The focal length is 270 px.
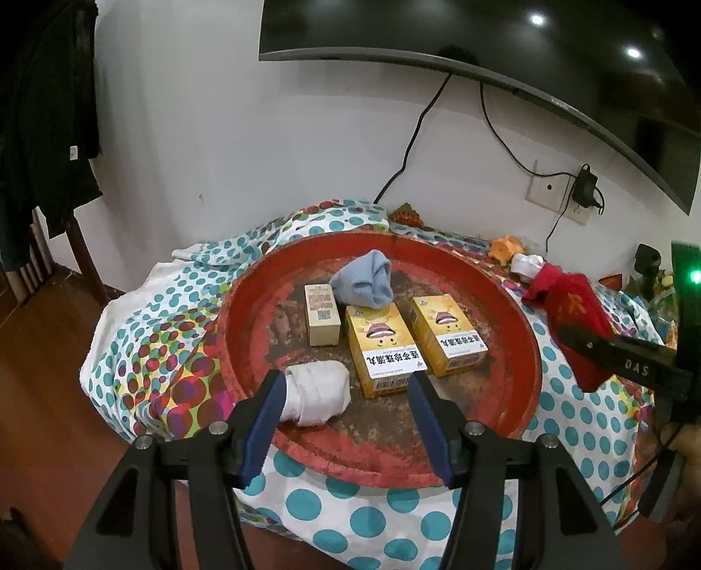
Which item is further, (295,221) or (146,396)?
(295,221)

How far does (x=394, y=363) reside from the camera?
21.3cm

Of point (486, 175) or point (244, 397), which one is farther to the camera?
point (486, 175)

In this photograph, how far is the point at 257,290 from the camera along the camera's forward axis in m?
0.30

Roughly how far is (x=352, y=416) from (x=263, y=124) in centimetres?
54.5

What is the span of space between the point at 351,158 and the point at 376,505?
20.55 inches

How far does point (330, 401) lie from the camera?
0.18 m

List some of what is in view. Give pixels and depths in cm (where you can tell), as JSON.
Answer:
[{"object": "round red tray", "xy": [517, 316], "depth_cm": 26.6}, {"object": "socket", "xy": [552, 188], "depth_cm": 37.4}, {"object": "TV", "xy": [569, 65]}, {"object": "blue-grey sock", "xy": [366, 280], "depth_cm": 23.1}, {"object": "small beige box", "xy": [323, 314], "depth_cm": 25.0}, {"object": "rolled white sock", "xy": [317, 392], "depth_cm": 18.3}]

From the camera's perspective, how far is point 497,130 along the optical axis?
1.154ft

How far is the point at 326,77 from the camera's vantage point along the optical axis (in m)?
0.36

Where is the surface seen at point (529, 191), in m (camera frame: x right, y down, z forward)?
(0.356, -0.215, 0.401)

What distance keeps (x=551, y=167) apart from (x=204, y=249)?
0.83 metres

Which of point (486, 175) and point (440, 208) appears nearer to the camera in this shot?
point (486, 175)

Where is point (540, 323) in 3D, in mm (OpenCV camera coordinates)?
(281, 31, 314)

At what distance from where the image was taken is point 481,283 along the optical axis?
12.68 inches

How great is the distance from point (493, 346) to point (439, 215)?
31.3 centimetres

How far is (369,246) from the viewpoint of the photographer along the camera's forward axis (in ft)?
1.25

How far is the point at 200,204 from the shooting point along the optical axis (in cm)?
60.3
